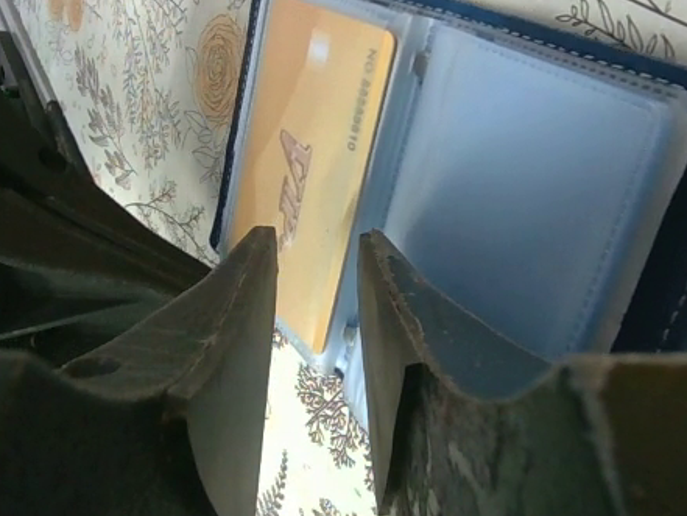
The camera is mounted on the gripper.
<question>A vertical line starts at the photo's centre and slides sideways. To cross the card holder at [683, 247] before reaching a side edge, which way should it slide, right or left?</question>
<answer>right</answer>
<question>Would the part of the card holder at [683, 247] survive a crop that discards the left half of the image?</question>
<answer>yes</answer>
